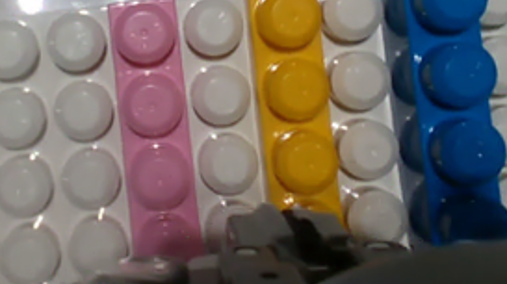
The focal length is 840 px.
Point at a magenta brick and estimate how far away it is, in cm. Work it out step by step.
Location: (147, 54)
Opposite edges: (123, 135), (186, 127)
Apparent size = sqrt((186 - 123)**2 + (135 - 127)**2) = 64 px
Actual size ~ 2.9 cm
Distance = focal length * actual size / apparent size = 840 * 2.9 / 64 = 38.1 cm
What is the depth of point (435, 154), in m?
0.355
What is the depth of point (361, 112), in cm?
39.6
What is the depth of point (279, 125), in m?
0.381
